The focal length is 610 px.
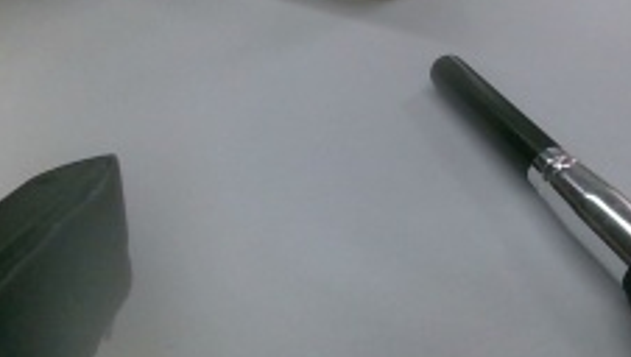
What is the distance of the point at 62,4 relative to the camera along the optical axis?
1.200 ft

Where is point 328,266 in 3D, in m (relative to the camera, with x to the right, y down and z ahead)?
(0.004, 0.028, 0.198)

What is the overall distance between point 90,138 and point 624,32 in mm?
257

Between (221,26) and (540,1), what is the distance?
0.18m

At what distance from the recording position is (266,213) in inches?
8.63

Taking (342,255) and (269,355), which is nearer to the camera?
(269,355)

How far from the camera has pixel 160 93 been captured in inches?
11.13

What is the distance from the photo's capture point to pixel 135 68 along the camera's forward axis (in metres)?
0.30

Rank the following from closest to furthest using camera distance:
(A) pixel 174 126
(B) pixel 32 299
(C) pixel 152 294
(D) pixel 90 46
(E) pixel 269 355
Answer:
1. (B) pixel 32 299
2. (E) pixel 269 355
3. (C) pixel 152 294
4. (A) pixel 174 126
5. (D) pixel 90 46

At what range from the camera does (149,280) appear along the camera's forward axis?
0.20 m

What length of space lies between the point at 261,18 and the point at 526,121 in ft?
0.56

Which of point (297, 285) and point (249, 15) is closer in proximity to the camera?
point (297, 285)

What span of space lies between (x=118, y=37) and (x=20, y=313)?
28.7 cm

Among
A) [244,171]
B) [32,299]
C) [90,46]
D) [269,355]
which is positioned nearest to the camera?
[32,299]

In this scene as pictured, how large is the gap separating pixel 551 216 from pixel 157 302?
132mm

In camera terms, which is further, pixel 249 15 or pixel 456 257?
pixel 249 15

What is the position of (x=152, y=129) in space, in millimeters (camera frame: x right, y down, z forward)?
(-69, -21, 262)

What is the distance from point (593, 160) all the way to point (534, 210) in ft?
0.12

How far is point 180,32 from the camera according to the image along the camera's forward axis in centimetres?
32.6

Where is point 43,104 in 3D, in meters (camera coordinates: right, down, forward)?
(-0.123, -0.034, 0.284)

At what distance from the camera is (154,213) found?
0.737ft

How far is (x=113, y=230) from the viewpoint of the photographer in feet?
0.28

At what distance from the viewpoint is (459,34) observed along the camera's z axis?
301 mm
